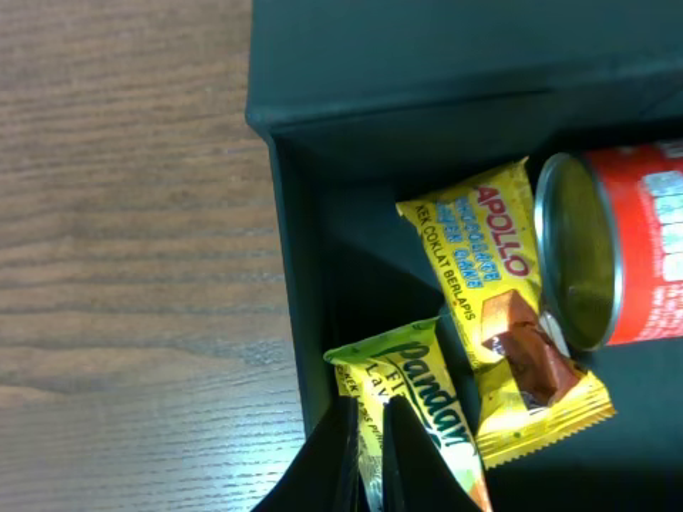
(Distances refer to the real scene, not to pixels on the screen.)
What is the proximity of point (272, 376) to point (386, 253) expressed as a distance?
2.85 inches

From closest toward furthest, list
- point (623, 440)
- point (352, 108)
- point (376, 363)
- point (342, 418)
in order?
point (342, 418)
point (352, 108)
point (376, 363)
point (623, 440)

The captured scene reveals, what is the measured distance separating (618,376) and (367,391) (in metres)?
0.11

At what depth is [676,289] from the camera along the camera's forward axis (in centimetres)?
12.3

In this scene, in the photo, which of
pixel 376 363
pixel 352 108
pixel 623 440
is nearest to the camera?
pixel 352 108

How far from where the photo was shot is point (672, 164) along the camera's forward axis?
0.13 meters

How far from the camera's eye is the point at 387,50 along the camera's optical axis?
0.13m

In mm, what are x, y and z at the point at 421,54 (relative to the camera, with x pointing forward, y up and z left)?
(126, 55, -22)

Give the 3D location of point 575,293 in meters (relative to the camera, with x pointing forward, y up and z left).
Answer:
(0.154, -0.013, -0.080)

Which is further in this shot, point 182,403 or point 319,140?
point 182,403

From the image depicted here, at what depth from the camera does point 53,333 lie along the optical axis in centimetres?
21.2

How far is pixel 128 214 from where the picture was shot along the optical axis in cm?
21.0

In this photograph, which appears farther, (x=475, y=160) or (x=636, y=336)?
(x=475, y=160)

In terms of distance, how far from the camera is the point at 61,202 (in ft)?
0.70

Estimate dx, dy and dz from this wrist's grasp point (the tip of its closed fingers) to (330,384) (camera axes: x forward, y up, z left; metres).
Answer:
(0.062, -0.010, 0.008)

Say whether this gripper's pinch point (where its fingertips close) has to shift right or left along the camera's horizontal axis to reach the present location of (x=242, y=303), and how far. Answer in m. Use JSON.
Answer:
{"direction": "left", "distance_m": 0.047}

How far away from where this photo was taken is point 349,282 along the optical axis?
7.80 inches

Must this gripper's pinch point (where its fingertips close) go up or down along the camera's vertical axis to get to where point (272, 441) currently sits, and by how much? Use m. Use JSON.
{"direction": "down", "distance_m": 0.047}

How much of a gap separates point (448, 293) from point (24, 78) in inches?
8.36

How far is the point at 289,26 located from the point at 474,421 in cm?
15.4

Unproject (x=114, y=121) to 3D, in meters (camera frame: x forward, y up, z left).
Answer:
(0.212, 0.060, 0.102)

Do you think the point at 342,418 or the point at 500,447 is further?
the point at 500,447

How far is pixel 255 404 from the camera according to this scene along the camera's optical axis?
0.665 ft

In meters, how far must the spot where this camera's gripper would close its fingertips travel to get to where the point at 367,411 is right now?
0.07

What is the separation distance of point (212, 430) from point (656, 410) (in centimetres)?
18.8

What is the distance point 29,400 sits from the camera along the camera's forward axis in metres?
0.21

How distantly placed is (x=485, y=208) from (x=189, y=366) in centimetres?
14.2
